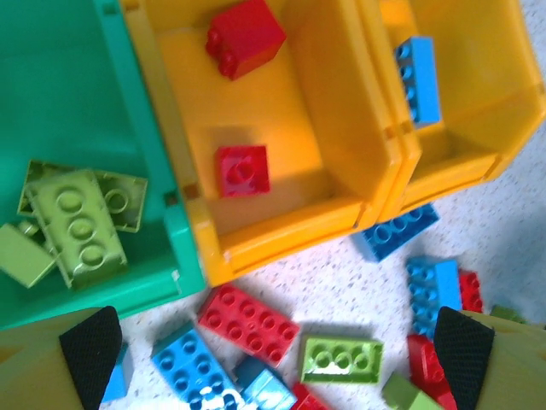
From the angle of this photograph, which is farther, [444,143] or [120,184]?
[444,143]

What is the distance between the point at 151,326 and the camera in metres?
0.221

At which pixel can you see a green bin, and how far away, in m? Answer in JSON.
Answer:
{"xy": [78, 102], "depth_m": 0.210}

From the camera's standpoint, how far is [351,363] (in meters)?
0.246

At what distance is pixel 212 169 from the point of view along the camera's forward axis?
23.0 cm

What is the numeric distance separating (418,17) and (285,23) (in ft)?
0.399

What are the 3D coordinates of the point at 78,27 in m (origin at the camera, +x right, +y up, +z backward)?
(-0.113, 0.103, -0.192)

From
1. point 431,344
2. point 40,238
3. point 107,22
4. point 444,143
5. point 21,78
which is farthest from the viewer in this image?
point 444,143

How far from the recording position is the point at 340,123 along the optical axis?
0.707ft

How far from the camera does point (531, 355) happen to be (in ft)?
0.212

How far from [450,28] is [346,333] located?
0.817 ft

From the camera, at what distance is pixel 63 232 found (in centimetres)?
17.8

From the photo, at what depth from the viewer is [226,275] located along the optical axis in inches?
7.70

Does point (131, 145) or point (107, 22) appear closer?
point (107, 22)

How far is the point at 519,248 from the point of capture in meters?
0.309

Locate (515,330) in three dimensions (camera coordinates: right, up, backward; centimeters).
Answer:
(5.5, -2.9, -7.4)

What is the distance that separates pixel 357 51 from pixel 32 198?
186 mm

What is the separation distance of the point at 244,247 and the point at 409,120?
11.7 cm
